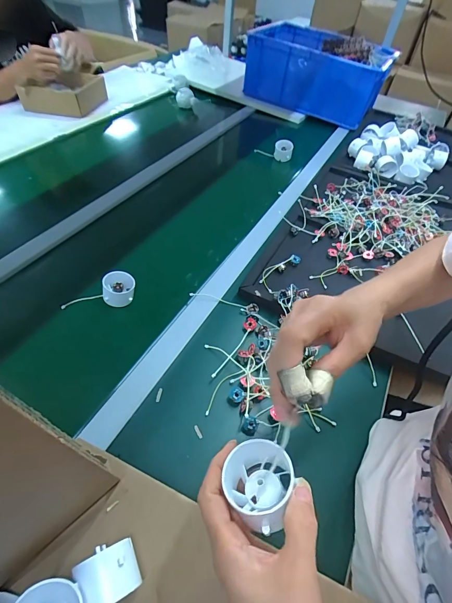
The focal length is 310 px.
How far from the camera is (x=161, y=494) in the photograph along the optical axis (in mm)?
318

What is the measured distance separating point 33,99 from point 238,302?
3.562 feet

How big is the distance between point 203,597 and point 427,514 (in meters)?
0.221

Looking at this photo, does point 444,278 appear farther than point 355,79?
No

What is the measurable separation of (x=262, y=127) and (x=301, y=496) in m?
1.256

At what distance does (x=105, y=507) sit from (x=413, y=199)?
0.845 meters

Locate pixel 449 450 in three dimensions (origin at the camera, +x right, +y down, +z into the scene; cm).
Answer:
(15.5, 10.3, 21.7)

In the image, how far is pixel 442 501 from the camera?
0.214 m

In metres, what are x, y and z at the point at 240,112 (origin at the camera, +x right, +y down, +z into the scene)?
(0.055, -0.701, 1.161)

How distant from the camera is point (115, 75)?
1.294m

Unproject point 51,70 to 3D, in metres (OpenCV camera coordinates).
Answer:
(-0.578, -0.768, 1.036)

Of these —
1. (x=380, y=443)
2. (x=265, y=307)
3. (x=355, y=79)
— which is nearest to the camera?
(x=380, y=443)

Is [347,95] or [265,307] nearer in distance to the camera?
[265,307]

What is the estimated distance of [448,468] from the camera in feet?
0.702

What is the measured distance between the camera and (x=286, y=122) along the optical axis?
117.6 cm

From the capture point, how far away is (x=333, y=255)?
0.635 meters

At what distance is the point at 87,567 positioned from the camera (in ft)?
0.820

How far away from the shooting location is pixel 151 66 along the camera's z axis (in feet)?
4.780

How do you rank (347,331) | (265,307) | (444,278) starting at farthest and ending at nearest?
1. (265,307)
2. (444,278)
3. (347,331)

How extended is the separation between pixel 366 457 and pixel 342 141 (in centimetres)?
102.1

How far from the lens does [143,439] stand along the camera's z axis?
388mm

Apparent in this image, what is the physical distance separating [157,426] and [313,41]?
59.26 inches

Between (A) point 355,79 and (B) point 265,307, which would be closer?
(B) point 265,307
